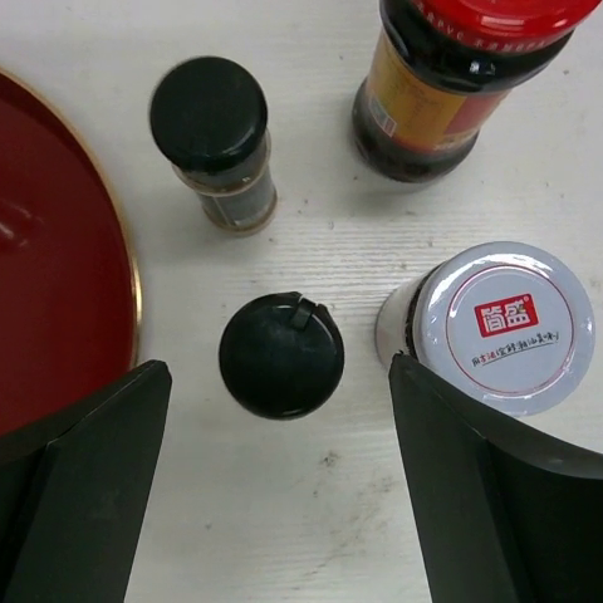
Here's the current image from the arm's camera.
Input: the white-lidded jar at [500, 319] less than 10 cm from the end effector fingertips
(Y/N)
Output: Y.
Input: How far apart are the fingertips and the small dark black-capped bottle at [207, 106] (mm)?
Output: Approx. 92 mm.
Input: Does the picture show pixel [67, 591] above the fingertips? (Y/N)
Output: N.
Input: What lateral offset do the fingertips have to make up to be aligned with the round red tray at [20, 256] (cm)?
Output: 14.1 cm left.
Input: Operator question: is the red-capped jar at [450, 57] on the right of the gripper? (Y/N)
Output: Y.
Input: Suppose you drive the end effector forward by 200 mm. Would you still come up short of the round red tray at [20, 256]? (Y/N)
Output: N.
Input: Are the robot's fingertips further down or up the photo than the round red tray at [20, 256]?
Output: Down.
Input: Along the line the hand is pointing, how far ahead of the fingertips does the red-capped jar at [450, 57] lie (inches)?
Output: Approx. 3.1 in.
